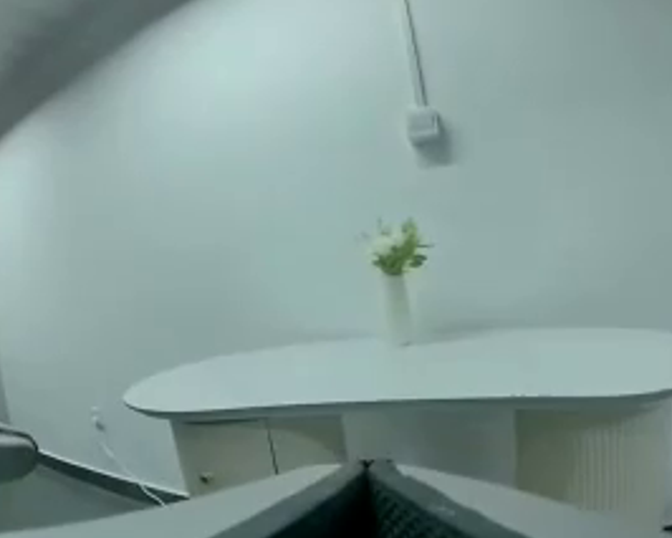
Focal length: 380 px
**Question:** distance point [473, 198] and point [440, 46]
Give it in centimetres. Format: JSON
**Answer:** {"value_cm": 44.1}

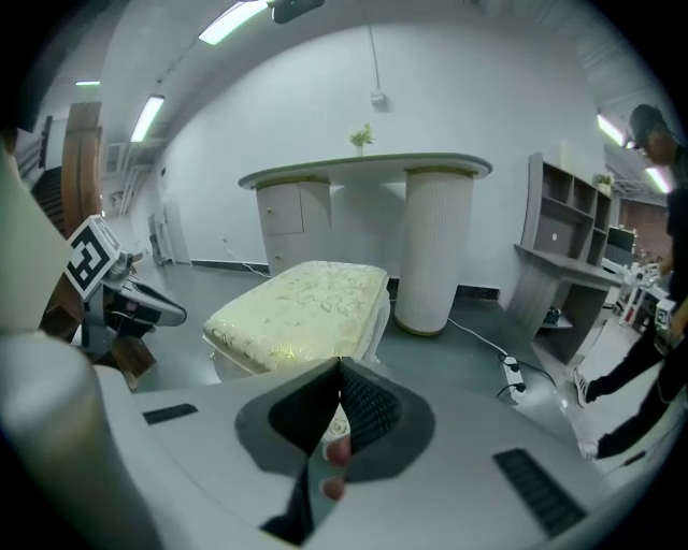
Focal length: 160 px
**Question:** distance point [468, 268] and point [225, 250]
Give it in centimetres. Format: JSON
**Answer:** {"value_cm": 234.3}

